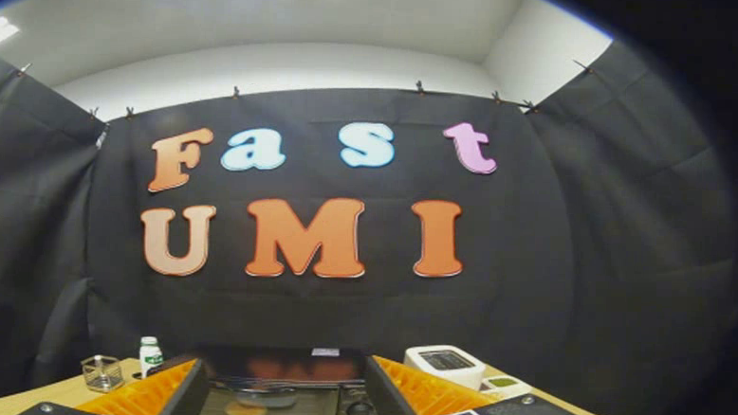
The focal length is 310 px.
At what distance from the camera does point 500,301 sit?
924mm

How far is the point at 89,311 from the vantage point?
2.441 ft

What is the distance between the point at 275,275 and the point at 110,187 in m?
0.78

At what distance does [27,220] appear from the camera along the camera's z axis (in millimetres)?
548

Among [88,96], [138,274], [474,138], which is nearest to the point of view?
[138,274]

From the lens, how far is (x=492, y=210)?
3.293 ft

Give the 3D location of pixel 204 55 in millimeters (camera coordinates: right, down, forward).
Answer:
(-1006, -1276, 1690)

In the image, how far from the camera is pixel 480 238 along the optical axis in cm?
97.2

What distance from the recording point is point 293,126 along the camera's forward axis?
101.0 cm

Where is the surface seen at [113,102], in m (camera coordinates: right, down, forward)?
(-1.635, -0.949, 1.489)

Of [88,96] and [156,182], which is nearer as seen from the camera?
[156,182]

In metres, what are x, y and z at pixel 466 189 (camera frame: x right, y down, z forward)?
(0.329, -0.079, 1.012)

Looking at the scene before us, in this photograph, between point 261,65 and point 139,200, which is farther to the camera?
point 261,65

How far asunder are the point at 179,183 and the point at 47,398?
88.9cm

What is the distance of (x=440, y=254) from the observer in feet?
3.09

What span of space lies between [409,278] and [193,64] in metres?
1.99

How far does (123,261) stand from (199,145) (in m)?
0.56

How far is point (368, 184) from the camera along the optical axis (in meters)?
0.98

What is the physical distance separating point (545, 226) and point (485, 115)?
20.27 inches

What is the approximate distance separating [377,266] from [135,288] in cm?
82.8

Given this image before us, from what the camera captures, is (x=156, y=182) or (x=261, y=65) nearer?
(x=156, y=182)

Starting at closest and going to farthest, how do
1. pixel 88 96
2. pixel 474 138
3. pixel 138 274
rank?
pixel 138 274
pixel 474 138
pixel 88 96

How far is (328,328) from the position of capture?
2.777ft
